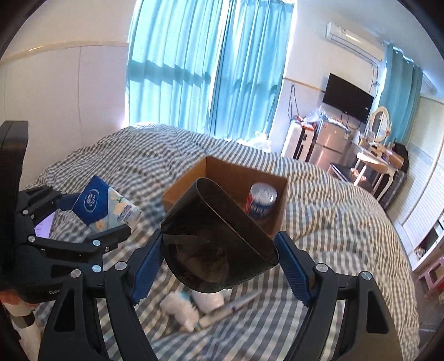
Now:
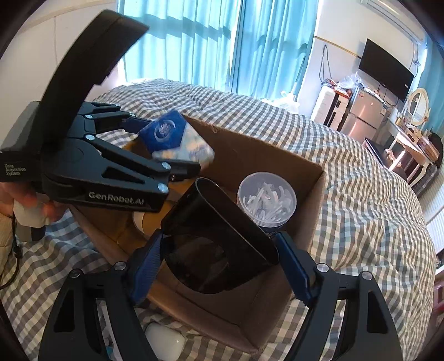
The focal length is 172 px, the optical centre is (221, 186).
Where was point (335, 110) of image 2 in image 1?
[302, 143]
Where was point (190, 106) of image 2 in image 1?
[197, 150]
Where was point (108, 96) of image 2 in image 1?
[131, 135]
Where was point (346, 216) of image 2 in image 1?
[308, 207]
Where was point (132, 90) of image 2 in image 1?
[152, 134]
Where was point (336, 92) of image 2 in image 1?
[303, 127]
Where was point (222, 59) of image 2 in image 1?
[203, 103]
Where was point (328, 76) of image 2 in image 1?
[295, 113]
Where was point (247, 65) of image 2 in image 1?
[224, 108]
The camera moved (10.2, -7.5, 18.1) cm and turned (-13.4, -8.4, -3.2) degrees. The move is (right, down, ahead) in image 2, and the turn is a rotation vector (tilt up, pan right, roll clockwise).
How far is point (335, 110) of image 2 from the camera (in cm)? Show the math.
Match in image 1: (302, 143)
Lens distortion: too large to triangulate
Depth by eye: about 125.8 cm
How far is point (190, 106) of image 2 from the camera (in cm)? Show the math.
Match in image 1: (197, 150)
Lens distortion: too large to triangulate
Depth by eye: about 45.3 cm
